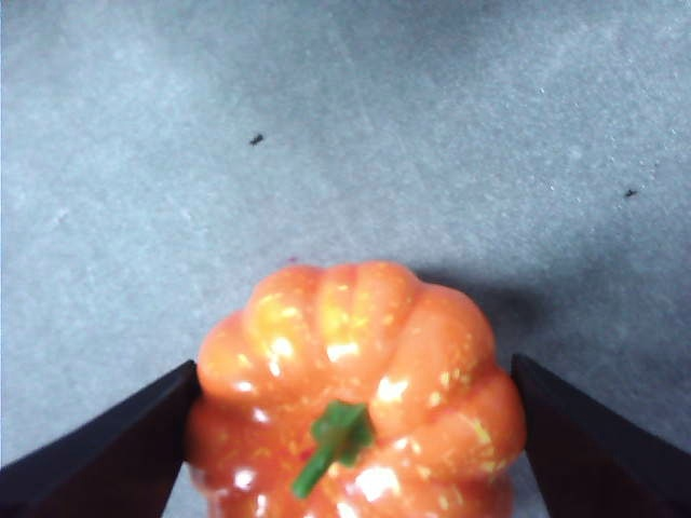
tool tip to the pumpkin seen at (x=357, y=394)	27 mm
